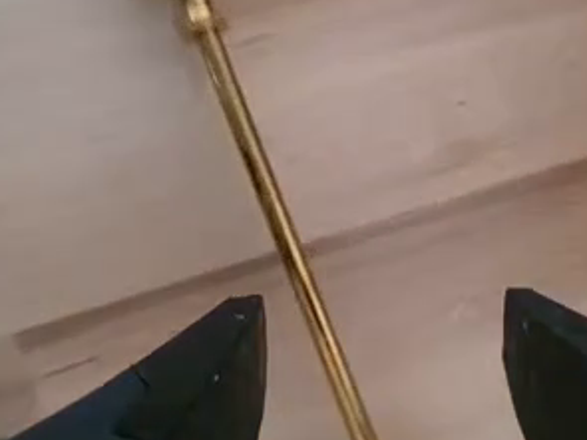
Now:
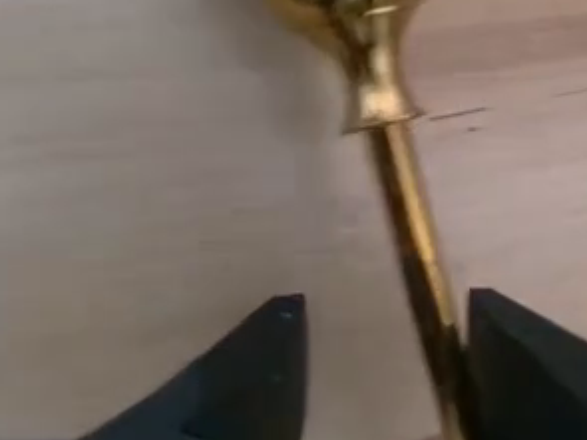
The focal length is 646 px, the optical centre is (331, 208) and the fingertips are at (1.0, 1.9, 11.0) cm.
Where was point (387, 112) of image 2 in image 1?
[203, 20]
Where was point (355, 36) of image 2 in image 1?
out of view
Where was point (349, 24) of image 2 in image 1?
out of view
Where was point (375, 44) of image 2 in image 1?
out of view
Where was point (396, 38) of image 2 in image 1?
out of view
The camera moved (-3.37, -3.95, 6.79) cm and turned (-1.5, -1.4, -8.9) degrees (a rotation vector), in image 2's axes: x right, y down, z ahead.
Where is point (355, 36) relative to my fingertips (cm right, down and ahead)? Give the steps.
Same point in image 1: out of view, so can't triangulate
Depth by eye ≈ 9.3 cm
Right of the camera = (x - centre x) * depth / focal length = (355 - 331) * 9.3 / 646 = 0.3 cm
Down from the camera = (y - centre y) * depth / focal length = (36 - 208) * 9.3 / 646 = -2.5 cm
Offset = (right, down, depth) - fingertips = (0.3, -2.5, 9.3) - (1.0, 1.9, 11.0) = (-0.7, -4.4, -1.7) cm
Between the fingers? no
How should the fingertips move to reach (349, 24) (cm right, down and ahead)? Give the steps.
Same point in image 1: out of view, so can't triangulate
Depth by eye ≈ 9.3 cm
Right of the camera = (x - centre x) * depth / focal length = (349 - 331) * 9.3 / 646 = 0.3 cm
Down from the camera = (y - centre y) * depth / focal length = (24 - 208) * 9.3 / 646 = -2.6 cm
Offset = (right, down, depth) - fingertips = (0.3, -2.6, 9.3) - (1.0, 1.9, 11.0) = (-0.7, -4.5, -1.7) cm
Between the fingers? no
